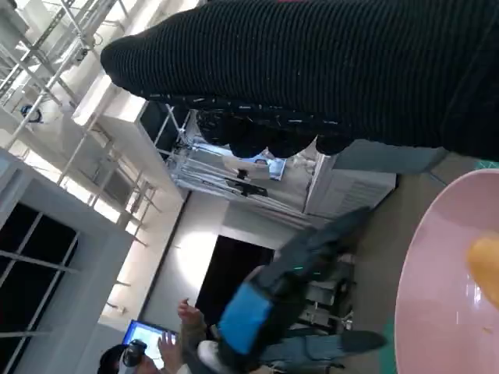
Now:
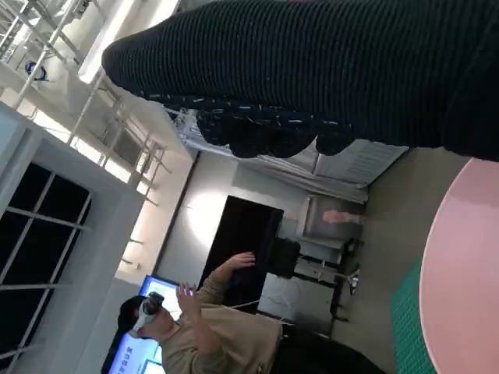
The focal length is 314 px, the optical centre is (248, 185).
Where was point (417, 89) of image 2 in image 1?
on the gripper
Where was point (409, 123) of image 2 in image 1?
on the gripper
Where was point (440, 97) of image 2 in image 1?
on the gripper
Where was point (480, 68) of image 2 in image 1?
on the gripper
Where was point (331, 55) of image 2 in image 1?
on the gripper
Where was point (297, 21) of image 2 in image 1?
on the gripper
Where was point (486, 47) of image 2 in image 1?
on the gripper
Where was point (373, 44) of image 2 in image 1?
on the gripper
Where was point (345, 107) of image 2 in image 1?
on the gripper
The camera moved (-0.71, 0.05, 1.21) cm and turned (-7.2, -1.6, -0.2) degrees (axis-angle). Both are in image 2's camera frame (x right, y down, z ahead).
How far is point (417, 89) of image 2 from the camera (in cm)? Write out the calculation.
In image 1: it moves with the camera, so can't triangulate
Depth by eye ≈ 6.3 cm
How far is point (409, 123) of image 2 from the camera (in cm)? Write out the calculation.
In image 1: it moves with the camera, so can't triangulate
Depth by eye ≈ 6.7 cm
